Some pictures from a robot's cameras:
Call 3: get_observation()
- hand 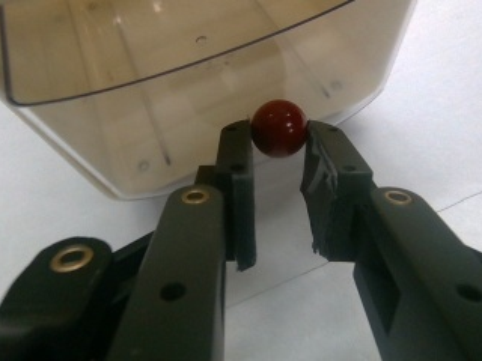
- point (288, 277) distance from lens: 0.131 m
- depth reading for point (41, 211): 0.160 m
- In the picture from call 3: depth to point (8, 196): 0.167 m
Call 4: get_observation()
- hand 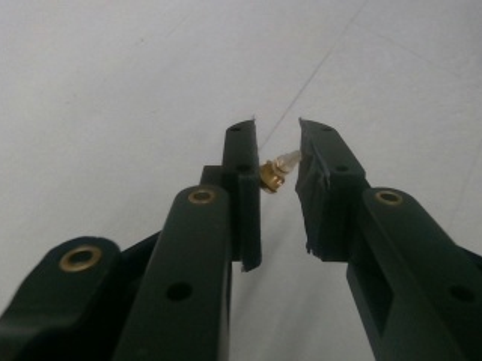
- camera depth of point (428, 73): 0.175 m
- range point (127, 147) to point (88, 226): 0.039 m
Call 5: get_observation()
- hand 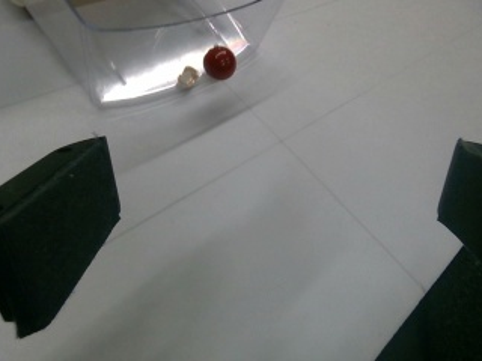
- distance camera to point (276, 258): 0.152 m
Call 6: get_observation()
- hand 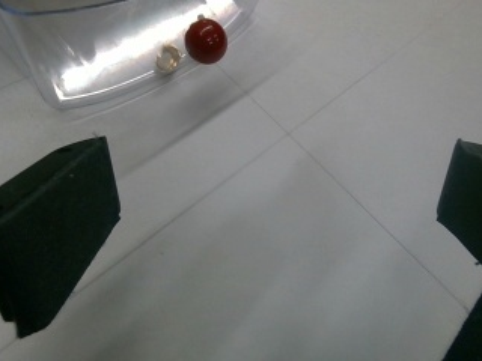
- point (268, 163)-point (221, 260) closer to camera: Point (221, 260)
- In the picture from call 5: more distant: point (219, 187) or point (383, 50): Point (383, 50)
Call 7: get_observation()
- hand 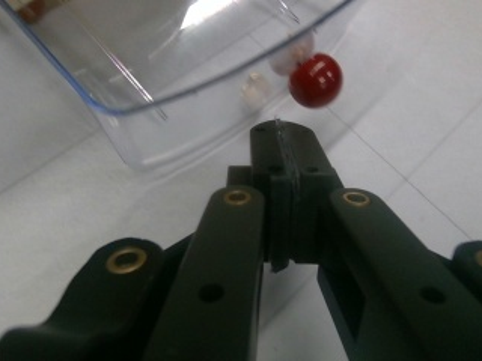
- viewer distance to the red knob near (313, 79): 0.099 m
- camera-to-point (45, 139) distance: 0.126 m
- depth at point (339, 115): 0.134 m
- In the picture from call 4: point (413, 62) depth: 0.178 m
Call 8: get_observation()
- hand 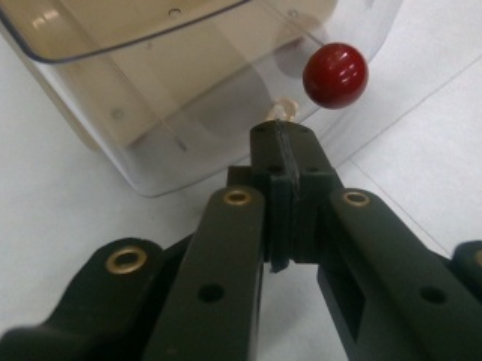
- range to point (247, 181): 0.092 m
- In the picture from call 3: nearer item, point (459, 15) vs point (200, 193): Point (200, 193)
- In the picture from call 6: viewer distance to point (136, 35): 0.169 m
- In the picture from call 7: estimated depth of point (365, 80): 0.140 m
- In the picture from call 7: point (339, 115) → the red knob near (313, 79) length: 0.039 m
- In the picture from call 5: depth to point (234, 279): 0.143 m
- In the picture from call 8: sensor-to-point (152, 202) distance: 0.133 m
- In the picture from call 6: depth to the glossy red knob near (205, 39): 0.130 m
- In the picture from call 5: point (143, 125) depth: 0.179 m
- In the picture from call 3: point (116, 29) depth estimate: 0.191 m
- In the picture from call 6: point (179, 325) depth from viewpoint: 0.113 m
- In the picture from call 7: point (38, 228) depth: 0.114 m
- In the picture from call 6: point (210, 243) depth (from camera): 0.127 m
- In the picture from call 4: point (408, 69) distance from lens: 0.176 m
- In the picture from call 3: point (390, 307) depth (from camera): 0.069 m
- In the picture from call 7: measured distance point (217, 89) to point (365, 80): 0.064 m
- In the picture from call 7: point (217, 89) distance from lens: 0.136 m
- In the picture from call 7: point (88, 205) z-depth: 0.117 m
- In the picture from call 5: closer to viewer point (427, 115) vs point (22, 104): Point (22, 104)
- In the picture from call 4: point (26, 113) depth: 0.161 m
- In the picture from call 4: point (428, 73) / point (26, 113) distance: 0.209 m
